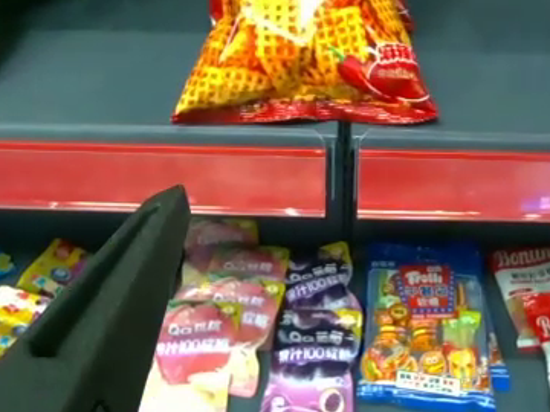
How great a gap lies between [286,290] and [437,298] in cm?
20.3

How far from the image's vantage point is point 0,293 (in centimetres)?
71.2

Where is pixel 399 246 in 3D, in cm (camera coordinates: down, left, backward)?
(5.8, -17.6, -69.1)

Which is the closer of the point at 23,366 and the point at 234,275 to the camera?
the point at 23,366

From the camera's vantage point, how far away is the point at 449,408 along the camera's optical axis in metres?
0.543

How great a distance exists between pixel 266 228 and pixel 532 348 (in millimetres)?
399

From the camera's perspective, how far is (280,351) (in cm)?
62.1

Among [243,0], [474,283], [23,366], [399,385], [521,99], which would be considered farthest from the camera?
[474,283]

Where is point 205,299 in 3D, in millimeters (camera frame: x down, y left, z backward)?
(124, 88, -669)

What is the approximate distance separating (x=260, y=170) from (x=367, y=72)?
8.1 centimetres

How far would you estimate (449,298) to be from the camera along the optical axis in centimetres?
62.6

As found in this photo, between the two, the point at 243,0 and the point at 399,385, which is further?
the point at 399,385

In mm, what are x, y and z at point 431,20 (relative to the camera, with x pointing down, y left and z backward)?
(-151, -127, -400)

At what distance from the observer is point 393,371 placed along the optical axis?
56.7 centimetres

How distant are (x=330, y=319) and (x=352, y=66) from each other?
43.2 centimetres

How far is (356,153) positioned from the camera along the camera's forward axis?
28.2cm

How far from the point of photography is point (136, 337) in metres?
0.099

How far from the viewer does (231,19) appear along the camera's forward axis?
285mm

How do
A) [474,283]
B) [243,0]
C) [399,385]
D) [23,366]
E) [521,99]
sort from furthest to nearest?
1. [474,283]
2. [399,385]
3. [521,99]
4. [243,0]
5. [23,366]

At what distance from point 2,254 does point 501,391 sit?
0.725 metres

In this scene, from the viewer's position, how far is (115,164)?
309mm

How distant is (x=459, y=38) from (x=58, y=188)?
0.297m

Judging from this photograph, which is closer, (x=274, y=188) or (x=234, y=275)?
(x=274, y=188)
